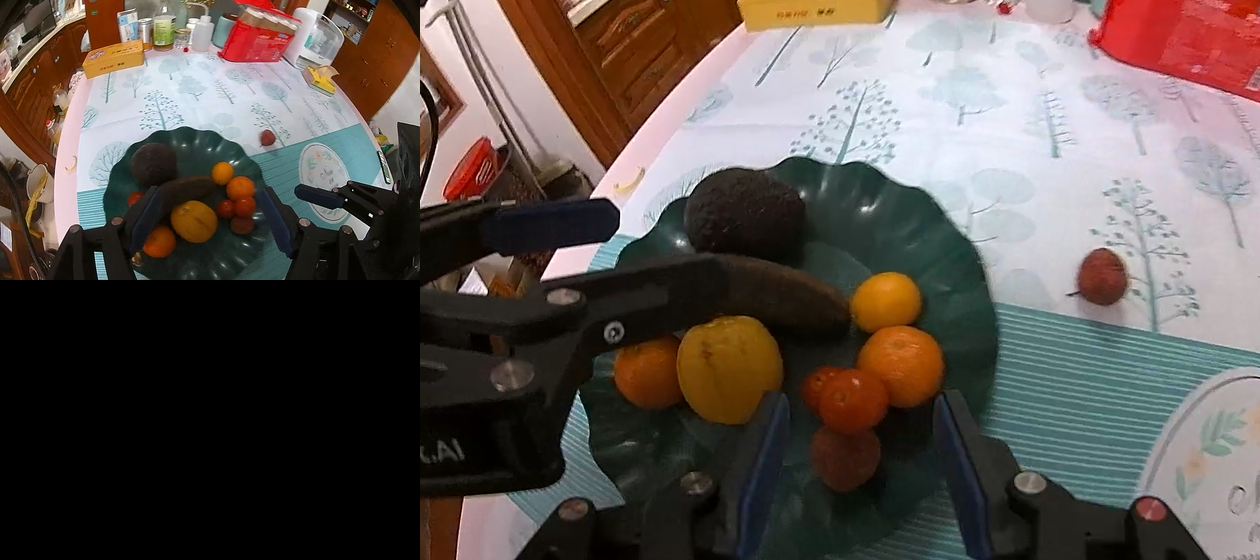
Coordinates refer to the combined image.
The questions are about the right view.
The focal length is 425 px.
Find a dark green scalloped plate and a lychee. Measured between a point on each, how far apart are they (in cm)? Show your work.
Dark green scalloped plate: at (928, 244), depth: about 22.9 cm
Lychee: at (846, 456), depth: about 16.8 cm
Difference in the image plane: about 10.4 cm
Depth difference = 22.9 - 16.8 = 6.1 cm
Total distance = sqrt(difference in the image plane^2 + depth difference^2) = sqrt(10.4^2 + 6.1^2) = 12.1 cm
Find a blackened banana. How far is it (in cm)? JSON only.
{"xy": [783, 293], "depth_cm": 20.3}
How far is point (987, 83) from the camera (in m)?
0.331
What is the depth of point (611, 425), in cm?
19.7
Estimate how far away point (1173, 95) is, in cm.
31.0
